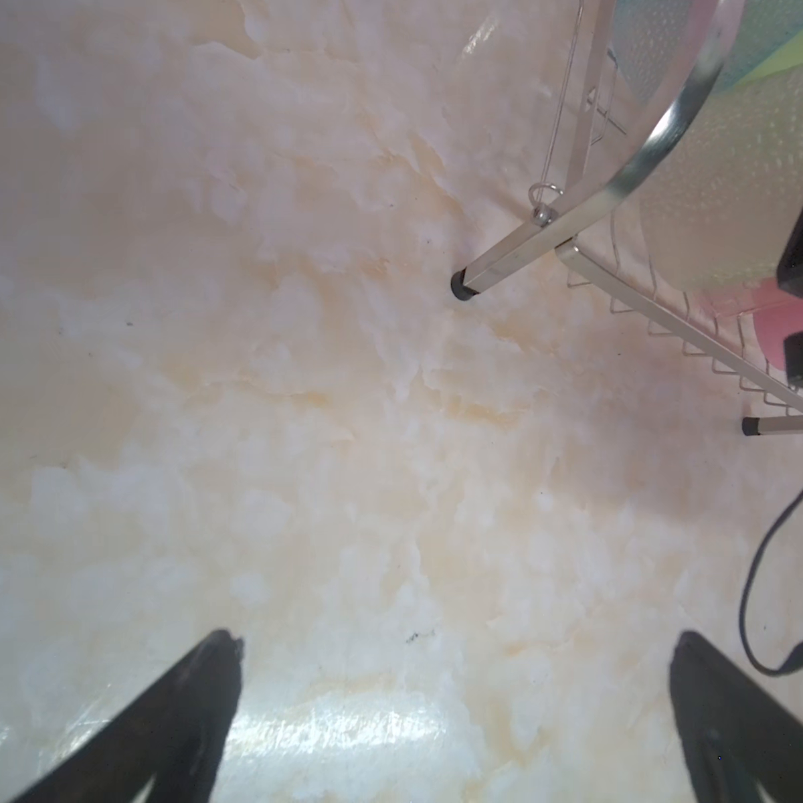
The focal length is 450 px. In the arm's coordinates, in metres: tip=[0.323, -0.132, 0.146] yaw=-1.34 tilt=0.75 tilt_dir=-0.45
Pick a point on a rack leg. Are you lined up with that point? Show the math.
Rack leg: at (526, 249)
Where the gripper would land if it went straight down: (299, 541)
Offset right in the picture ≈ 0.083 m
Offset up in the picture ≈ 0.126 m
Picture right, in the arm's axes = (cos(yaw), sin(yaw)) = (cos(-1.34), sin(-1.34)) = (0.229, -0.973)
Picture up, in the arm's axes = (-sin(yaw), cos(yaw)) = (0.973, 0.229)
Move = offset right × picture right + offset up × picture up = 0.083 × (0.229, -0.973) + 0.126 × (0.973, 0.229) = (0.142, -0.052) m
New position = tip + move = (0.323, -0.132) + (0.142, -0.052) = (0.465, -0.184) m
Distance to move = √(0.142² + (-0.052)²) = 0.151 m
Lined up (within 0.02 m)? 0.151 ≥ 0.02, so no
